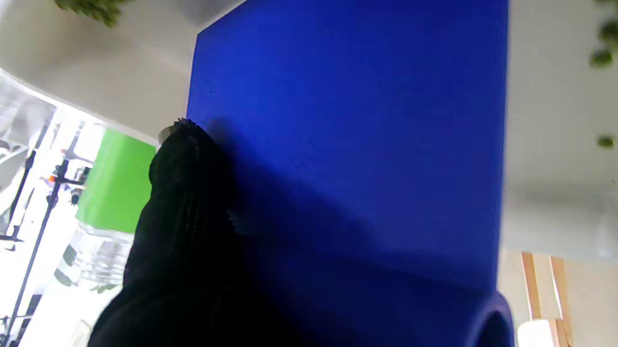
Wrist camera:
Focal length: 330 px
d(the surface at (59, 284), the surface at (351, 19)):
1.28 meters.
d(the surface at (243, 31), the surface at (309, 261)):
0.08 meters.
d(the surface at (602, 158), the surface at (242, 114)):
0.18 meters.
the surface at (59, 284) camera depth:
1.00 meters.
